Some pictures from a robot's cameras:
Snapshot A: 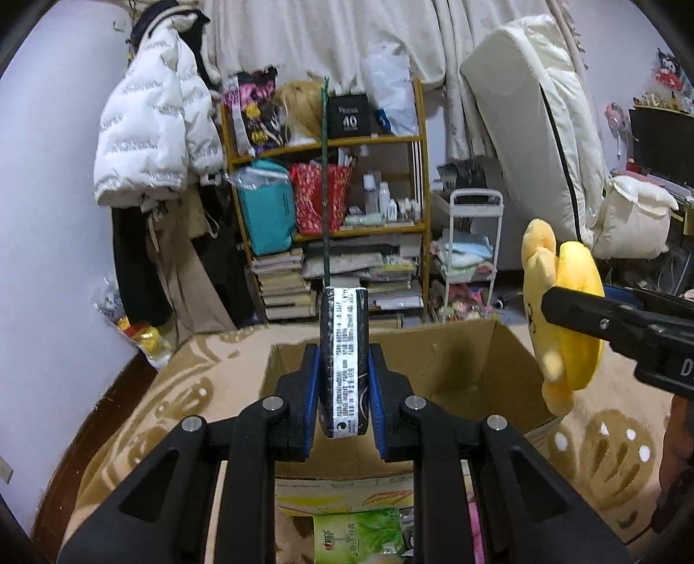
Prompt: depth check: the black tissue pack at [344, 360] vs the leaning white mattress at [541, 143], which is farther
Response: Out of the black tissue pack at [344, 360] and the leaning white mattress at [541, 143], the one further from the camera is the leaning white mattress.

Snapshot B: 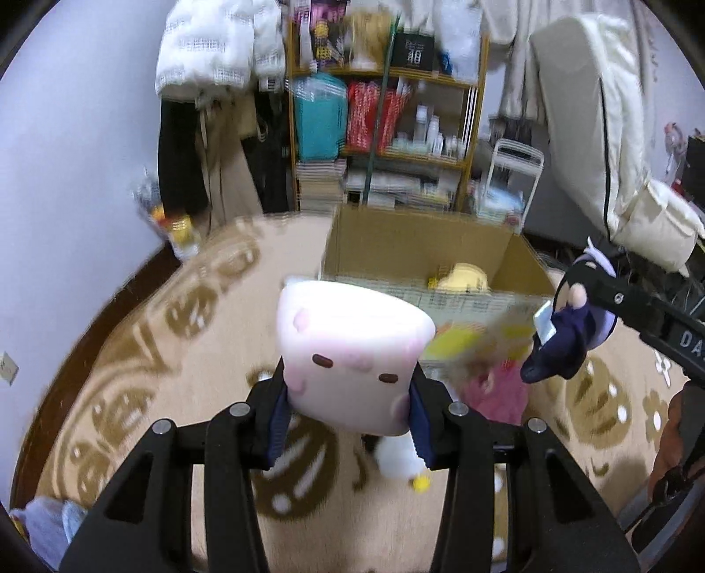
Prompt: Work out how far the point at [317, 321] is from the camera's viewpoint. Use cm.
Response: The point at [317, 321] sits 9.6 cm from the camera.

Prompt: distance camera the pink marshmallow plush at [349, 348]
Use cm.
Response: The pink marshmallow plush at [349, 348] has a depth from the camera of 9.3 cm.

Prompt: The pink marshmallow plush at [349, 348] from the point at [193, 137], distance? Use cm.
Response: The estimated distance from the point at [193, 137] to the pink marshmallow plush at [349, 348] is 99.9 cm.

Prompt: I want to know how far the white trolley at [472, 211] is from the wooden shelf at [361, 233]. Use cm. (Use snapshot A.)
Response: The vector from the white trolley at [472, 211] to the wooden shelf at [361, 233] has a length of 39.4 cm.

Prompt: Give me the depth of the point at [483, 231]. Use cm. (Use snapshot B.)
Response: The distance between the lens and the point at [483, 231] is 32.2 cm.

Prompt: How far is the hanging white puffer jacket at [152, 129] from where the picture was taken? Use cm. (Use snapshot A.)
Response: In camera coordinates, the hanging white puffer jacket at [152, 129] has a depth of 48.2 cm.

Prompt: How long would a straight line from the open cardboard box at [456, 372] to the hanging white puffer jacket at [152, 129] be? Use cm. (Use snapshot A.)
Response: Straight-line distance, the open cardboard box at [456, 372] to the hanging white puffer jacket at [152, 129]: 84.0 cm.

